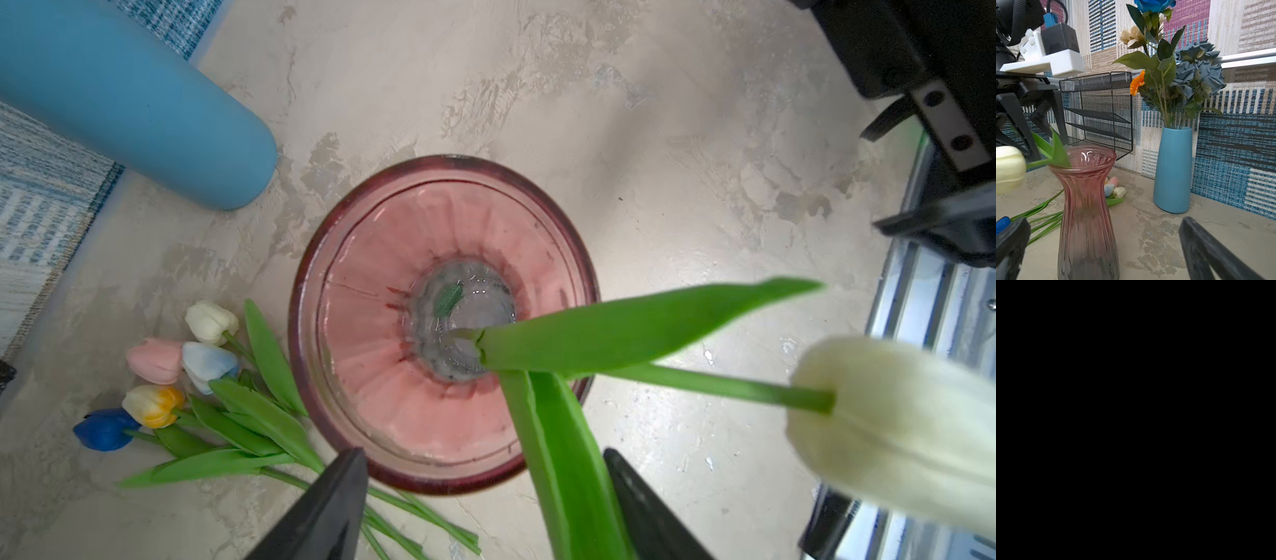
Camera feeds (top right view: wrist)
<question>Is pixel (1086,202) or is pixel (1062,50) the farther one from the camera?</question>
<answer>pixel (1086,202)</answer>
<question>Is pixel (1123,203) or is pixel (1148,38) the farther one from the camera?</question>
<answer>pixel (1123,203)</answer>
<question>Is pixel (1195,148) or is pixel (1078,33) the farther one from the camera?</question>
<answer>pixel (1078,33)</answer>
<question>I want to know how far pixel (1252,174) is from the camera.</question>
<answer>around 532 mm</answer>
<question>What's the 3D distance pixel (1148,38) to pixel (1062,50)?</question>
<answer>around 168 mm</answer>
